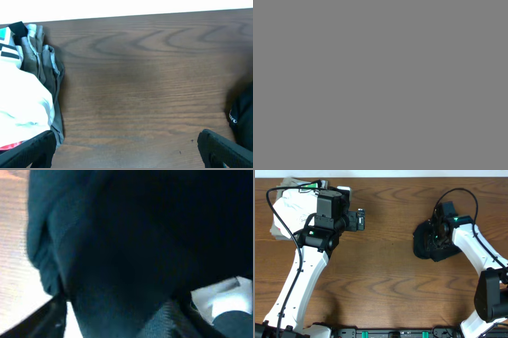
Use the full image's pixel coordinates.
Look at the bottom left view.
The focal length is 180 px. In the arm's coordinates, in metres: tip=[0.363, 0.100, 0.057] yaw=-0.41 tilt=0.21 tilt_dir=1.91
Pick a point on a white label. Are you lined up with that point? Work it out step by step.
White label: at (224, 300)
Spot straight below the gripper: (127, 262)
Gap right in the image ≈ 0.074 m
Gap up in the image ≈ -0.019 m
Image right, in the arm's axes = (cos(yaw), sin(yaw)) = (cos(-0.41), sin(-0.41)) = (0.917, -0.399)
Image up, in the arm's axes = (-sin(yaw), cos(yaw)) = (0.399, 0.917)
Move = gap right × image right + gap up × image up = 0.074 × (0.917, -0.399) + (-0.019) × (0.399, 0.917) = (0.060, -0.047) m
Target = tip + move = (0.363, 0.100) + (0.060, -0.047) = (0.423, 0.053) m
Length of the move = √(0.060² + (-0.047)²) = 0.076 m
Lined up (within 0.02 m)? 0.076 ≥ 0.02, so no
